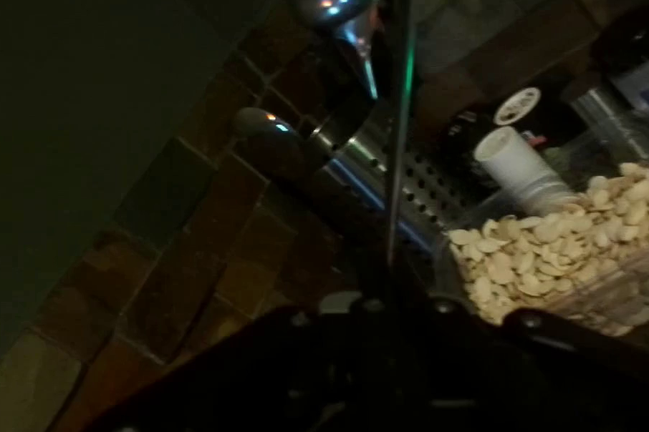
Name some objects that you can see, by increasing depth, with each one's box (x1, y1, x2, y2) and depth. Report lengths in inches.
- pumpkin seed: [623, 200, 648, 225], 13.4 in
- pumpkin seed: [590, 189, 610, 209], 14.9 in
- pumpkin seed: [514, 252, 535, 275], 15.6 in
- pumpkin seed: [473, 276, 492, 303], 15.8 in
- white cylindrical container: [473, 127, 574, 214], 16.7 in
- pumpkin seed: [448, 230, 480, 245], 16.9 in
- metal utensil holder: [301, 100, 475, 259], 17.1 in

